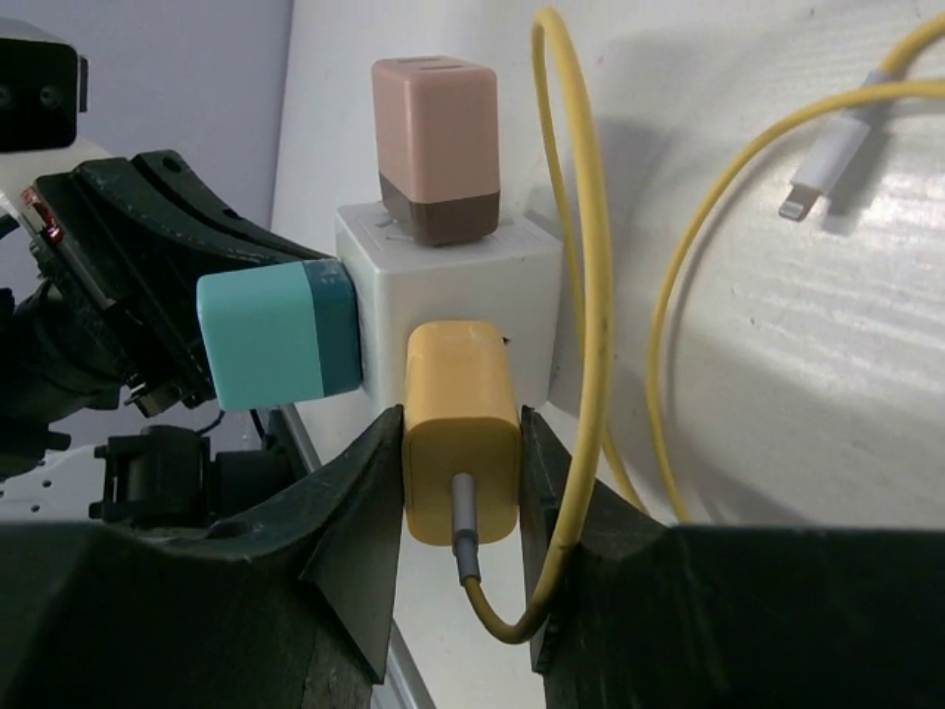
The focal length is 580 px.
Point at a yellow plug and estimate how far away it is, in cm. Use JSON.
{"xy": [461, 417], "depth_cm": 12.5}
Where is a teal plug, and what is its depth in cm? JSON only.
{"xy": [276, 324], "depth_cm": 17.4}
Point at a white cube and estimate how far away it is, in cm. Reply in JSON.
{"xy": [499, 279], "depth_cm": 16.4}
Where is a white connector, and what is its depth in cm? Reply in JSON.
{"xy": [848, 129], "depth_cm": 11.6}
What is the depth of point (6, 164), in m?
0.212
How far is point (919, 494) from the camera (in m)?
0.103
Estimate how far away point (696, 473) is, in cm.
14.6
